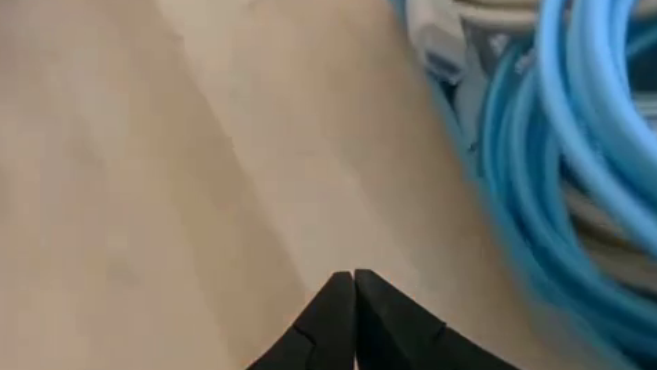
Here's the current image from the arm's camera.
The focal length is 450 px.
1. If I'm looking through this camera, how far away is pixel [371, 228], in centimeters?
21.1
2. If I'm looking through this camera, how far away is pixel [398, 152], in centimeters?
22.3
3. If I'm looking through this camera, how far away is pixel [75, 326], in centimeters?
22.6
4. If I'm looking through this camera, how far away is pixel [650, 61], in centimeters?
19.8
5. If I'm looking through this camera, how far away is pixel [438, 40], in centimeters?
17.0
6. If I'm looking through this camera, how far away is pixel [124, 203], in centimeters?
24.9
